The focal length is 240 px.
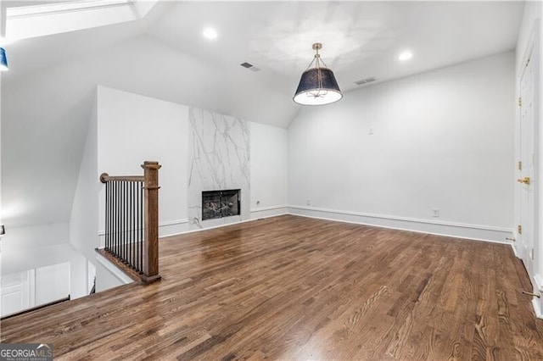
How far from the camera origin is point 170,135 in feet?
14.1

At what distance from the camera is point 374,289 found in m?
2.25

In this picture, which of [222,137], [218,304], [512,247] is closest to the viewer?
[218,304]

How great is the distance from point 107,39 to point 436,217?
5.51 metres

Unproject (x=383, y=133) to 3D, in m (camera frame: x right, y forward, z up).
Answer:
(2.22, 4.82, 0.93)

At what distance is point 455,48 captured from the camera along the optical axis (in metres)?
3.57

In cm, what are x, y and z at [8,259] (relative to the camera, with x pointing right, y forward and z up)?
(-465, 432, -140)

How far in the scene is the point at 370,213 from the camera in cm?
501

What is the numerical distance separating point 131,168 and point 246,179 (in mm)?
2418

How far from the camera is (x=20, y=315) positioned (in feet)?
5.81

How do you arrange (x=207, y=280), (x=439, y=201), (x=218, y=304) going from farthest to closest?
1. (x=439, y=201)
2. (x=207, y=280)
3. (x=218, y=304)

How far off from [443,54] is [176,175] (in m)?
4.75

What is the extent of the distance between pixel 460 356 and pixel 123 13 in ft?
13.3

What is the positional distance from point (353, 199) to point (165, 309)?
4285mm

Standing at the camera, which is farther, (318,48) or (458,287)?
(318,48)

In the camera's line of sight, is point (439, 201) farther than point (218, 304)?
Yes

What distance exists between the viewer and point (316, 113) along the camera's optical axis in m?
5.87

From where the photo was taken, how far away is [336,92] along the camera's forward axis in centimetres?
294

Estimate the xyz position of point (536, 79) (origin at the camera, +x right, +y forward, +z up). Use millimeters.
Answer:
(2200, 2025, 841)

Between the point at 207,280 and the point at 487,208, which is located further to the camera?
the point at 487,208

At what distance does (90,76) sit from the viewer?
3236 mm

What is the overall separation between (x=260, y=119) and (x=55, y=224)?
459cm

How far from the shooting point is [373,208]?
4973 mm
